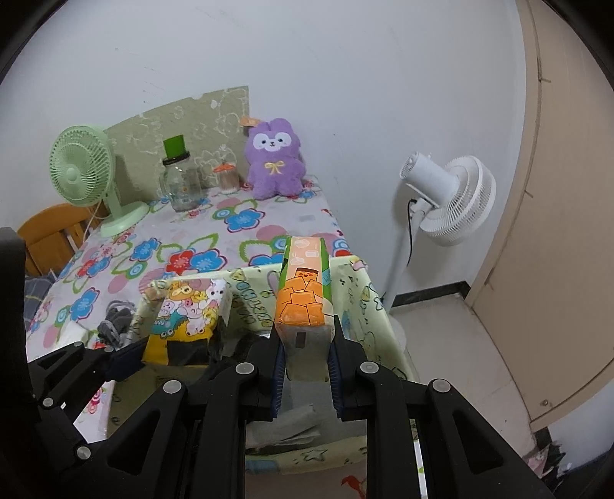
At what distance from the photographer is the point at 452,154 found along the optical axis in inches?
25.74

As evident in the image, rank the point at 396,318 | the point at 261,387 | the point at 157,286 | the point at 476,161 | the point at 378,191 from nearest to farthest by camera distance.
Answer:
the point at 261,387, the point at 157,286, the point at 476,161, the point at 378,191, the point at 396,318

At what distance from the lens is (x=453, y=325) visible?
1.052 m

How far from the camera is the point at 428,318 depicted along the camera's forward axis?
3.640 ft

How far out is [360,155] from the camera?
64.7 cm

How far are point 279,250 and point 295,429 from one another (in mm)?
275

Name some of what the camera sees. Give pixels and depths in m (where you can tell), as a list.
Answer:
- beige door [556,230]
- white floor fan [449,200]: 0.540 m
- orange pack [302,295]: 0.101 m

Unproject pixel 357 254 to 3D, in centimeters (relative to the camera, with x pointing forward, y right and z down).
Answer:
(88.5, 19.9, -3.3)

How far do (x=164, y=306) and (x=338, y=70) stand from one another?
668 mm

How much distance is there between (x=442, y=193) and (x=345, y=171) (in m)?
0.295

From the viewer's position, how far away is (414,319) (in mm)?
1119

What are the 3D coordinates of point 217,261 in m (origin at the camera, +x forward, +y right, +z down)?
(0.366, -0.142, -0.002)

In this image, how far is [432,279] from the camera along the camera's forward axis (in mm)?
1072

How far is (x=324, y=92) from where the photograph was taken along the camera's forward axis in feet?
1.695

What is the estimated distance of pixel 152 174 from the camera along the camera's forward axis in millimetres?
579

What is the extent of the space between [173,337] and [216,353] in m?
0.031

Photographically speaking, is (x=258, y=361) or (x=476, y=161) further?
(x=476, y=161)

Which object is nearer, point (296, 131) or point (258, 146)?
point (258, 146)
